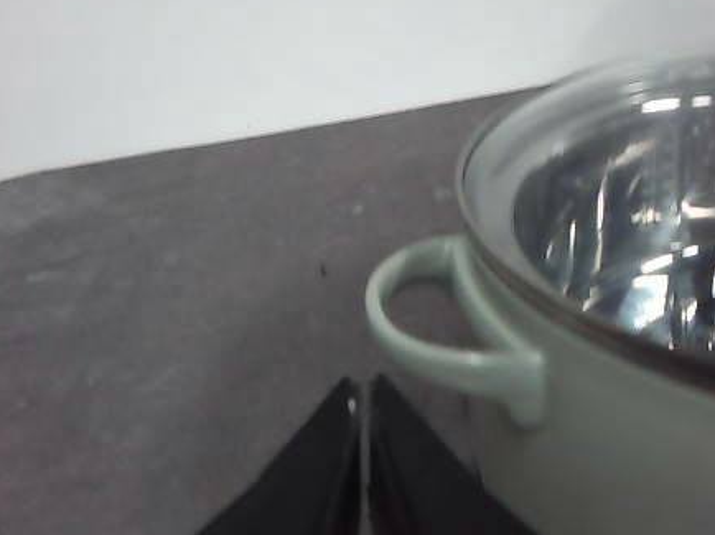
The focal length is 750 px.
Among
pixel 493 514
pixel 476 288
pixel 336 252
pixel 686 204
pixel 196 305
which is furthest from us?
pixel 336 252

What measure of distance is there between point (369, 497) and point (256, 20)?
66.4 cm

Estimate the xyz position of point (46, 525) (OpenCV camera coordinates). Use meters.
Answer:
(-0.141, 0.117, 0.354)

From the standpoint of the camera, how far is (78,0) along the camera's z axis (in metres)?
0.690

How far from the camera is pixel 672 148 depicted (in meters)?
0.334

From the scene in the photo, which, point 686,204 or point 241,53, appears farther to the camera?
point 241,53

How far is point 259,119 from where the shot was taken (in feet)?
2.496

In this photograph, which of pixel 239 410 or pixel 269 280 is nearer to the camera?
pixel 239 410

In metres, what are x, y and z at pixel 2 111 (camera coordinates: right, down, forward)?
(-0.345, -0.153, 0.731)

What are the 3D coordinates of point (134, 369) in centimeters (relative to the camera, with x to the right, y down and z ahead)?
(-13.1, 5.9, 44.7)

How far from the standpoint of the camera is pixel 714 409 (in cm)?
16.0

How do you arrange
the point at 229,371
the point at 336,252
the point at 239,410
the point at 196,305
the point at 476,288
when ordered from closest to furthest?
the point at 476,288
the point at 239,410
the point at 229,371
the point at 196,305
the point at 336,252

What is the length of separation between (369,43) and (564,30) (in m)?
0.197

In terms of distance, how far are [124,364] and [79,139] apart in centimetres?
38.1

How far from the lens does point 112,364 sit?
17.88 inches

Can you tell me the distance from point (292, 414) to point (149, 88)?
0.460 metres

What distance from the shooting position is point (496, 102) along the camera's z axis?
73.9 centimetres

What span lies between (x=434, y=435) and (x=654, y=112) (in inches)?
10.49

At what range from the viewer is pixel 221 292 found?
506 millimetres

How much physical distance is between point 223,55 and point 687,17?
0.469 m

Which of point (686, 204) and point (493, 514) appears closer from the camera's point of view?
point (493, 514)

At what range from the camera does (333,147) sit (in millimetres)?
705

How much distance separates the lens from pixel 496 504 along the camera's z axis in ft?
0.289
